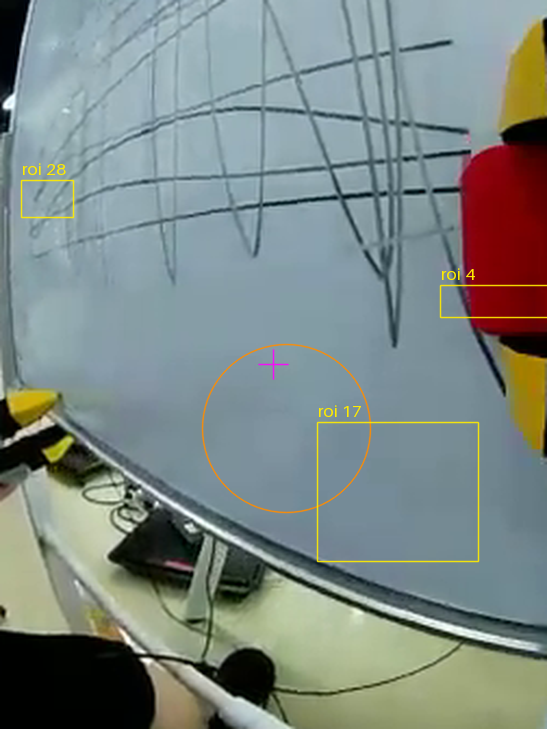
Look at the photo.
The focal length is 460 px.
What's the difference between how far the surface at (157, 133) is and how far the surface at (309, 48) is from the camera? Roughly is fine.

~8 cm

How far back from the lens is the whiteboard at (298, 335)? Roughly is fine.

~18 cm

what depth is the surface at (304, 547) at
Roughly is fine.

~21 cm

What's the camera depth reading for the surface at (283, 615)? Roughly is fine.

~110 cm

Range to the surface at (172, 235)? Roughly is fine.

~23 cm

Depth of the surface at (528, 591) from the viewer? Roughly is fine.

~13 cm

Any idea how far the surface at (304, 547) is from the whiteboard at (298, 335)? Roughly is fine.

~10 cm

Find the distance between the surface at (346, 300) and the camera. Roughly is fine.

~16 cm

